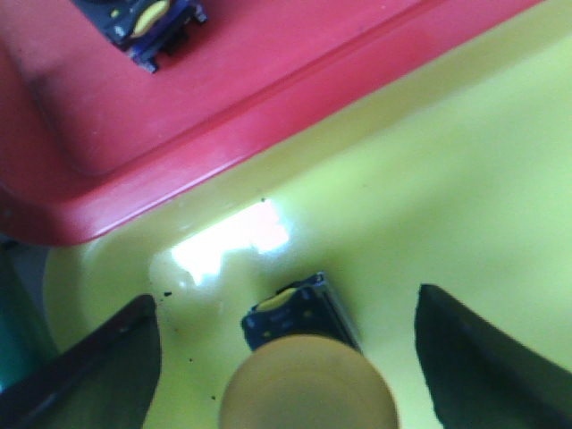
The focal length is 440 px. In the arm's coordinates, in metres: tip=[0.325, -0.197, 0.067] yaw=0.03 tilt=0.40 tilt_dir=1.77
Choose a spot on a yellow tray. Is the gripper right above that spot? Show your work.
Yellow tray: pixel (435, 180)
Spot straight below the gripper: (294, 324)
Gap right in the picture ≈ 0.050 m
Gap up in the picture ≈ 0.042 m
Picture right, in the arm's axes = (cos(yaw), sin(yaw)) = (cos(0.03), sin(0.03)) = (1.000, 0.030)
Picture up, in the arm's axes = (-sin(yaw), cos(yaw)) = (-0.030, 1.000)
Move = gap right × picture right + gap up × picture up = 0.050 × (1.000, 0.030) + 0.042 × (-0.030, 1.000) = (0.049, 0.044) m
New position = tip + move = (0.325, -0.197) + (0.049, 0.044) = (0.374, -0.153) m
Distance to move = √(0.049² + 0.044²) = 0.066 m
Lined up (within 0.02 m)? 0.066 ≥ 0.02, so no
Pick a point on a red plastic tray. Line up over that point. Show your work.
Red plastic tray: pixel (104, 138)
Spot straight below the gripper: (294, 324)
Gap right in the picture ≈ -0.076 m
Gap up in the picture ≈ 0.061 m
Picture right, in the arm's axes = (cos(yaw), sin(yaw)) = (cos(0.03), sin(0.03)) = (1.000, 0.030)
Picture up, in the arm's axes = (-sin(yaw), cos(yaw)) = (-0.030, 1.000)
Move = gap right × picture right + gap up × picture up = -0.076 × (1.000, 0.030) + 0.061 × (-0.030, 1.000) = (-0.078, 0.059) m
New position = tip + move = (0.325, -0.197) + (-0.078, 0.059) = (0.247, -0.138) m
Distance to move = √((-0.078)² + 0.059²) = 0.098 m
Already lined up (within 0.02 m)? 0.098 ≥ 0.02, so no
